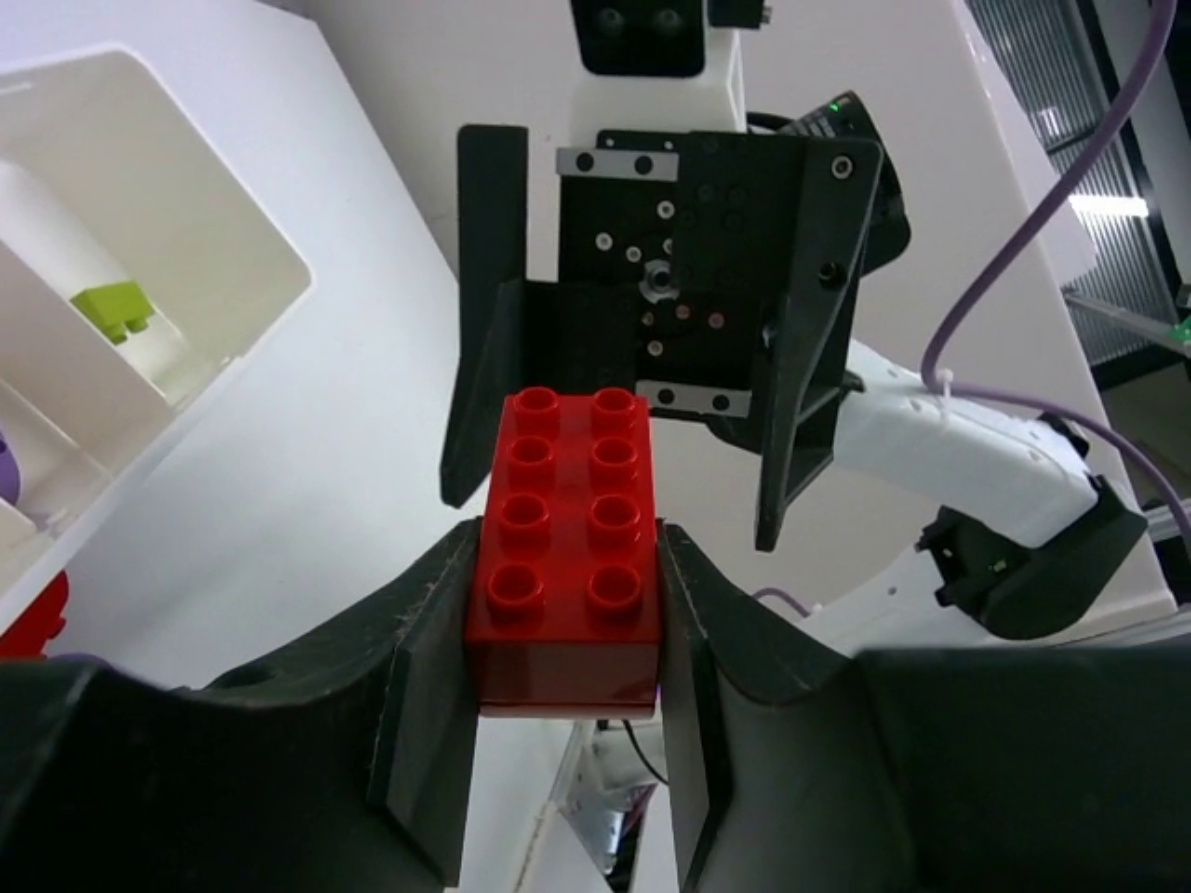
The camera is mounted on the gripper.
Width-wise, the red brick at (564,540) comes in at 0.031 meters.
